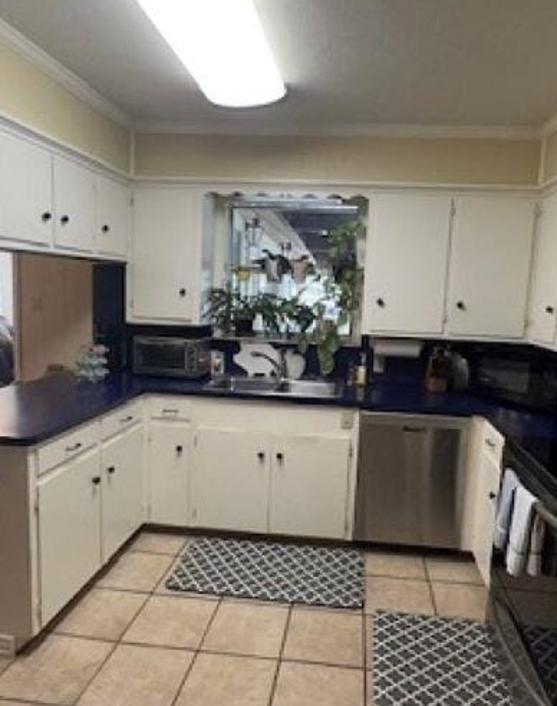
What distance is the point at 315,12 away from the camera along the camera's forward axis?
2.03m

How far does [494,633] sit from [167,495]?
1.88m

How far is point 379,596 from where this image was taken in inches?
108

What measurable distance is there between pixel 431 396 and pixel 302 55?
6.42ft

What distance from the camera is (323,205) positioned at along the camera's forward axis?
3698mm

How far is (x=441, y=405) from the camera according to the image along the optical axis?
3045 millimetres

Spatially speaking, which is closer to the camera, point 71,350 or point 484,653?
point 484,653

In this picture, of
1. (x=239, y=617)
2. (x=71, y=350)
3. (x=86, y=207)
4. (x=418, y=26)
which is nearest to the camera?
(x=418, y=26)

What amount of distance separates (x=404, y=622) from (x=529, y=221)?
2.29 meters

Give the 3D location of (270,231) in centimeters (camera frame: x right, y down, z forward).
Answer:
(-5, -85, 394)

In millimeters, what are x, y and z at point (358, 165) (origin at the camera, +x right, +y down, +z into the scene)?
(483, -1119, 3339)

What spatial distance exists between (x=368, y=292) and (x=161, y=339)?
130 centimetres

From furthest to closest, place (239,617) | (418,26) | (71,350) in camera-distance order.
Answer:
(71,350), (239,617), (418,26)

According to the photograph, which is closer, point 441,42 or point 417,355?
point 441,42

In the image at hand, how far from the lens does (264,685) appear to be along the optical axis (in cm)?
212

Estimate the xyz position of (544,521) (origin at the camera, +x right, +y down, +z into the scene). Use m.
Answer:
(0.90, 0.57, 1.83)

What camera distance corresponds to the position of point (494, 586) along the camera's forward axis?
94.2 inches

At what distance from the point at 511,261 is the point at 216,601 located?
96.9 inches

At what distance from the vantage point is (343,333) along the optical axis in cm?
363

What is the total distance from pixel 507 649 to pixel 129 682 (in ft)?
4.80

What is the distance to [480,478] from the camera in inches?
114

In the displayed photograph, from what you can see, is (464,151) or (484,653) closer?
(484,653)

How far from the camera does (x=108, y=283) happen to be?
3.67m
